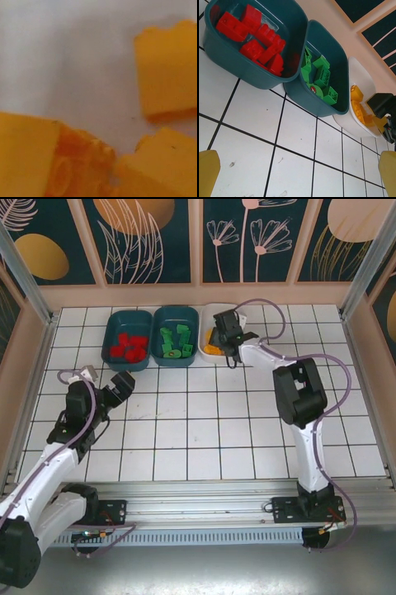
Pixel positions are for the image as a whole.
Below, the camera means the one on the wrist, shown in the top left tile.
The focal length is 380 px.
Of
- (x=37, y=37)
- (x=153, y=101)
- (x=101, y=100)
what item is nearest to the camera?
(x=153, y=101)

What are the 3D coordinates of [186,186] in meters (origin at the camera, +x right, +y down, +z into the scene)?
(0.030, 0.029, 0.124)

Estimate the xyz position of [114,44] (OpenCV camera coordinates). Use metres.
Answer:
(0.008, -0.027, 0.192)

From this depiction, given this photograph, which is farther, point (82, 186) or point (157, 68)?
point (157, 68)

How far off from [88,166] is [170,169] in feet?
0.094

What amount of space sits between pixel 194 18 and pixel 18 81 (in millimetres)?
96

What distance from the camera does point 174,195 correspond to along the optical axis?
0.406 feet

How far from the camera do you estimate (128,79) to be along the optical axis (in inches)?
7.25

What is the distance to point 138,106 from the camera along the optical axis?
0.583 feet

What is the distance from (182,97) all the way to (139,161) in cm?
3.6

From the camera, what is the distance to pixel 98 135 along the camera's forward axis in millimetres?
180

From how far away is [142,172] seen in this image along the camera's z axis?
0.434 ft

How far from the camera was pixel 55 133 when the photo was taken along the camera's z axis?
0.374ft

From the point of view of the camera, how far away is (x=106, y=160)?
0.145m

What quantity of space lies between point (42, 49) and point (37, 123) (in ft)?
0.312

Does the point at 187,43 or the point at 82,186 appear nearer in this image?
the point at 82,186

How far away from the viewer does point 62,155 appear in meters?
0.119
